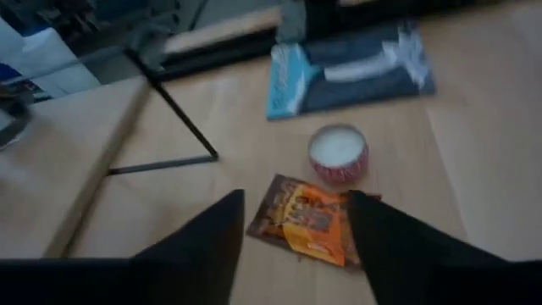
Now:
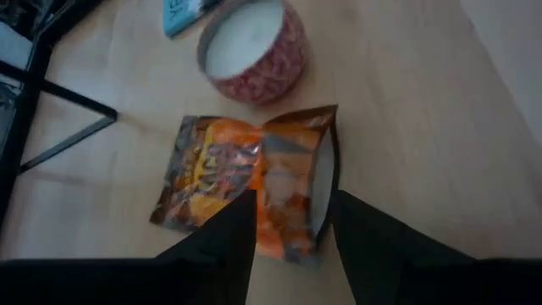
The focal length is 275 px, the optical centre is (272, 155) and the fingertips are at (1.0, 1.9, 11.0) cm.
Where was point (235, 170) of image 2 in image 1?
[317, 214]
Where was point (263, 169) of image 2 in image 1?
[338, 218]
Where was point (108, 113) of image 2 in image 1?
[212, 153]
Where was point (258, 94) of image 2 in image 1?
[339, 178]
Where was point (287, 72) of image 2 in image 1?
[357, 171]
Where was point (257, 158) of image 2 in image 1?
[336, 211]
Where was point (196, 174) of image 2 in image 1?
[286, 210]
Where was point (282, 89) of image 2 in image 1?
[351, 178]
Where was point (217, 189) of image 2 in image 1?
[304, 222]
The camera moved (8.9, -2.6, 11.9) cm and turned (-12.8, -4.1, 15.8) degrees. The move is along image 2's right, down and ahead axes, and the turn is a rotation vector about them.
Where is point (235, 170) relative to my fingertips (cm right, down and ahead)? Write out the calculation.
Same point in image 1: (317, 214)
Lens distortion: small
With the camera's turn undone = (317, 214) rotated by (12.8, 4.1, -15.8) degrees = (342, 136)
Parallax in x = 342 − 235 = 107 px
Pixels from centre = 342 − 272 = 70 px
Depth = (focal length × move right − pixels from centre × move ahead) / parallax = (275 × 8.9 − 70 × 11.9) / 107 = (2447.5 − 833) / 107 = 1614.5 / 107 = 15.1 cm
Right of the camera = (x − centre x) × depth / focal length = (235 − 272) × 15.1 / 275 = -2.0 cm
Down from the camera = (y − centre y) × depth / focal length = (170 − 155) × 15.1 / 275 = 0.8 cm
From the fingertips = (right, down, depth) − fingertips = (-2.0, 0.8, 15.1) − (1.0, 1.9, 11.0) = (-3.0, -1.1, 4.1) cm
Would the fingertips close on that exact spot? no
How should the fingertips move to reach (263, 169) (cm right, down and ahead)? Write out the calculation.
Same point in image 1: (338, 218)
Lens distortion: small
With the camera's turn undone = (338, 218) rotated by (12.8, 4.1, -15.8) degrees = (364, 134)
Parallax in x = 364 − 263 = 101 px
Pixels from centre = 364 − 272 = 92 px
Depth = (focal length × move right − pixels from centre × move ahead) / parallax = (275 × 8.9 − 92 × 11.9) / 101 = (2447.5 − 1094.8) / 101 = 1352.7 / 101 = 13.4 cm
Right of the camera = (x − centre x) × depth / focal length = (263 − 272) × 13.4 / 275 = -0.4 cm
Down from the camera = (y − centre y) × depth / focal length = (169 − 155) × 13.4 / 275 = 0.7 cm
From the fingertips = (right, down, depth) − fingertips = (-0.4, 0.7, 13.4) − (1.0, 1.9, 11.0) = (-1.4, -1.2, 2.4) cm
Would the fingertips close on that exact spot? no
